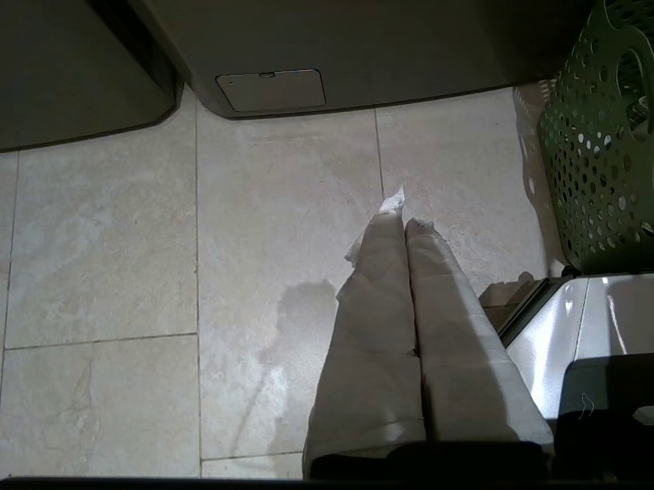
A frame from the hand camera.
<question>The spot at (x=248, y=24) — depth (centimetres)? Answer in JSON.</question>
<answer>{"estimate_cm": 57.4}</answer>
<question>Work out how far the spot at (x=229, y=408) is from the camera's viewpoint. I need it in centimetres. Answer in JSON.</question>
<answer>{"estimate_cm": 72.1}</answer>
<question>Would you say the spot at (x=266, y=412) or the spot at (x=627, y=75) is farther from the camera? Answer in JSON.</question>
<answer>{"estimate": "spot at (x=266, y=412)"}</answer>
<question>Measure the straight-line distance from the spot at (x=229, y=408) to the spot at (x=266, y=412). I need it in centimetres. Answer in JSON.</question>
<answer>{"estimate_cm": 6.0}</answer>
<question>Depth to the spot at (x=110, y=455), please. I need it in centimetres. Answer in JSON.</question>
<answer>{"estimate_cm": 72.2}</answer>
<question>Please compute the straight-line distance between the spot at (x=248, y=24) and the spot at (x=545, y=338). I need it in centimetres. Answer in JSON.</question>
<answer>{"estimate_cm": 52.5}</answer>
